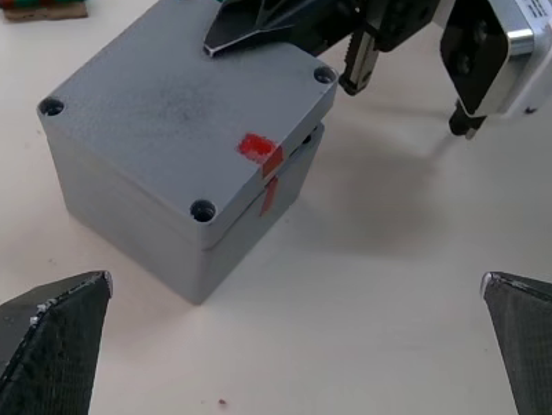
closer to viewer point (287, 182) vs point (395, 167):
point (287, 182)
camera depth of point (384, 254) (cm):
24.6
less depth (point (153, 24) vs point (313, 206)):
point (153, 24)
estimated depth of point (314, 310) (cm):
22.4
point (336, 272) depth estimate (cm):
23.6
